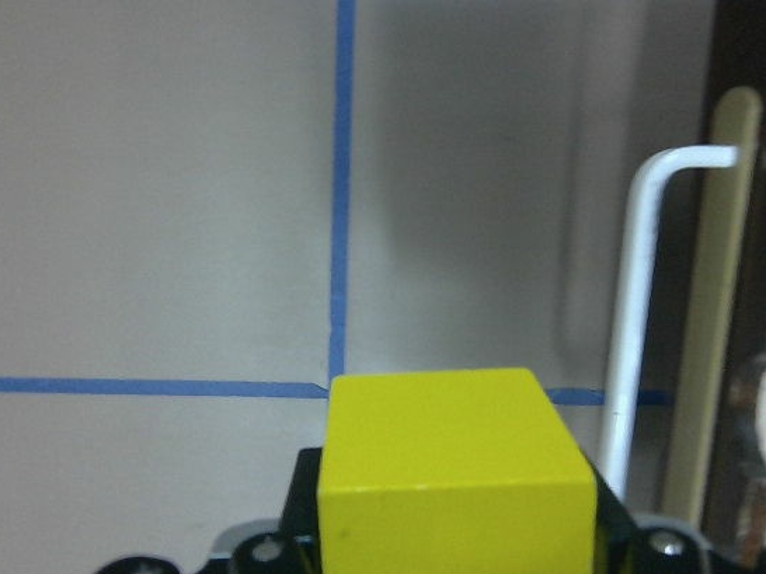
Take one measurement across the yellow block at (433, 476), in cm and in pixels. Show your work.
Real size ~ 5.0 cm
Endpoints: (320, 476), (592, 476)
Size in pixels = 592 - 320 = 272 px
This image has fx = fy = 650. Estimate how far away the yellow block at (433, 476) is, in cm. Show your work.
Distance = focal length * real size / size in pixels = 650 * 5.0 / 272 = 11.9 cm
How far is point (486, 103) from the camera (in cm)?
37.7
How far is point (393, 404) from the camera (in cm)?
14.7
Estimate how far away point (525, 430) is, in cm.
13.4
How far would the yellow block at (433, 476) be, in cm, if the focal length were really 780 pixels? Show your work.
Distance = focal length * real size / size in pixels = 780 * 5.0 / 272 = 14.3 cm
